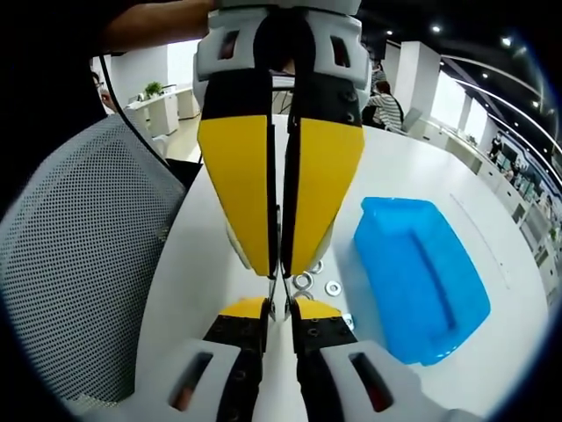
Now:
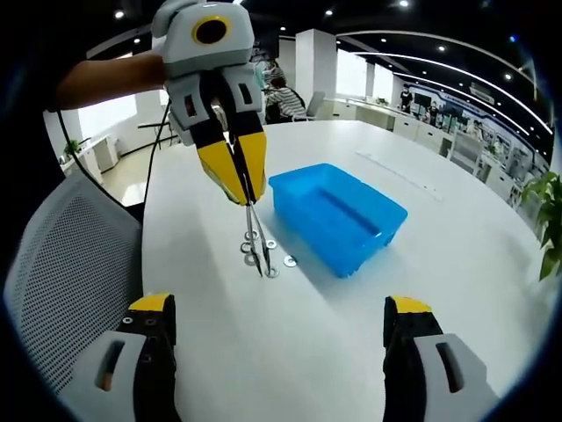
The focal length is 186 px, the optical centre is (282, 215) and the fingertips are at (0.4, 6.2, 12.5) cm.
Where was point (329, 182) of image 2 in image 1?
[426, 228]
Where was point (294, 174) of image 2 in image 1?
[392, 203]
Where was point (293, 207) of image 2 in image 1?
[377, 246]
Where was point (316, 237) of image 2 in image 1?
[391, 303]
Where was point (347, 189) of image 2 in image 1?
[442, 246]
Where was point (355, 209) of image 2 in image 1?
[439, 276]
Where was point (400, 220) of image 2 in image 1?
[482, 318]
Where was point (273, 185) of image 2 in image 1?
[365, 208]
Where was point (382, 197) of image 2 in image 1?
[474, 274]
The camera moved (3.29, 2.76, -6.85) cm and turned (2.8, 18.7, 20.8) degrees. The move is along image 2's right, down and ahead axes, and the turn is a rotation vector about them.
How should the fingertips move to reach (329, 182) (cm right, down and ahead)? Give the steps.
In image 1: (426, 228)
Lens distortion: too large to triangulate
Estimated depth ≈ 31.5 cm
Right of the camera ≈ 8.2 cm
Down from the camera ≈ -5.7 cm
Offset = (right, down, depth) − fingertips = (8.2, -5.7, 31.5) − (0.4, 6.2, 12.5) = (7.8, -11.9, 19.0) cm
Between the fingers? no
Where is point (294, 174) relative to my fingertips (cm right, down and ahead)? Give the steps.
In image 1: (392, 203)
Lens distortion: too large to triangulate
Estimated depth ≈ 28.3 cm
Right of the camera = (x − centre x) × depth / focal length = (294 − 282) × 28.3 / 186 = 1.8 cm
Down from the camera = (y − centre y) × depth / focal length = (174 − 215) × 28.3 / 186 = -6.2 cm
Offset = (right, down, depth) − fingertips = (1.8, -6.2, 28.3) − (0.4, 6.2, 12.5) = (1.4, -12.4, 15.8) cm
Between the fingers? no
